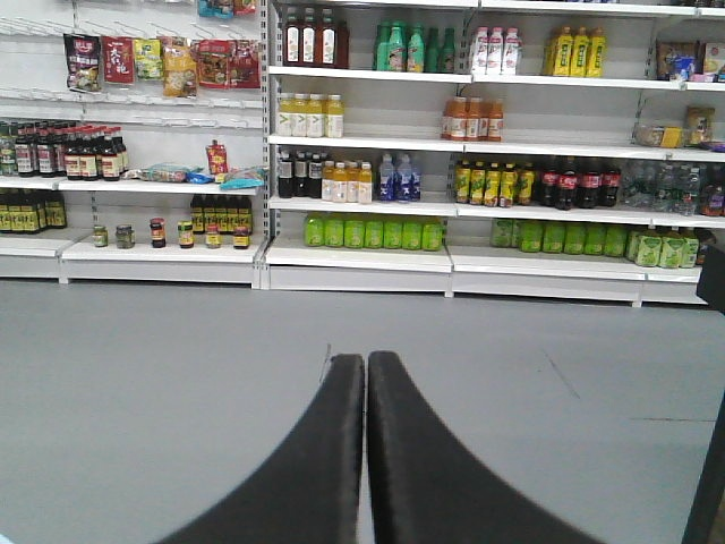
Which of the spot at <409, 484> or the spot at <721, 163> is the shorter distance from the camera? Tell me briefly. The spot at <409, 484>, it seems.
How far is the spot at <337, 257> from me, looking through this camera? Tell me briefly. Somewhere near 2.67 meters.
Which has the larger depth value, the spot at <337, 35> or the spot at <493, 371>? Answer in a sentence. I think the spot at <337, 35>.
